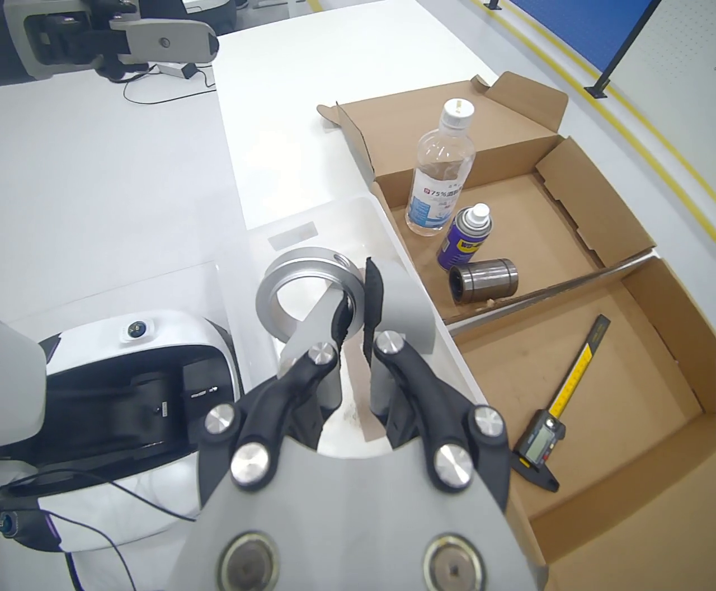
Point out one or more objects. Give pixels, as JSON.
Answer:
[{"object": "silver metal ring", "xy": [296, 290]}, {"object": "clear plastic tray", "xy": [313, 210]}]

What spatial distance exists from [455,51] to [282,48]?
1.382 ft

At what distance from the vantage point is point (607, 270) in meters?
0.311

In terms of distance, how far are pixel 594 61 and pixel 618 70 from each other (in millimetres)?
197

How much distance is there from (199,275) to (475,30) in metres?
3.062

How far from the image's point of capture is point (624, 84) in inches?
66.62

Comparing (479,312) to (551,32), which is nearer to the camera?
(479,312)

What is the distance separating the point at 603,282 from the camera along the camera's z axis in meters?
0.334

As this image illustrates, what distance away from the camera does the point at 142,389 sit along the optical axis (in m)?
0.758

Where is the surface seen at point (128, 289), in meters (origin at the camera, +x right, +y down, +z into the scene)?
(-1.031, 0.021, 1.154)

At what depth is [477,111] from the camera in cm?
48.1

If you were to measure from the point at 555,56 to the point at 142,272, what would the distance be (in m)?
3.327

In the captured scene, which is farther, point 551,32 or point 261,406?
point 551,32

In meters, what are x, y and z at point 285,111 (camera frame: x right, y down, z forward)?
(-0.150, -0.357, 0.538)

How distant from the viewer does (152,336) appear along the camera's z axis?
74.7 cm

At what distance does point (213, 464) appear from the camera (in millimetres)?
61

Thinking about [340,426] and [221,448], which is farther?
[340,426]

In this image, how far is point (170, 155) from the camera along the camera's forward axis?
4.905ft
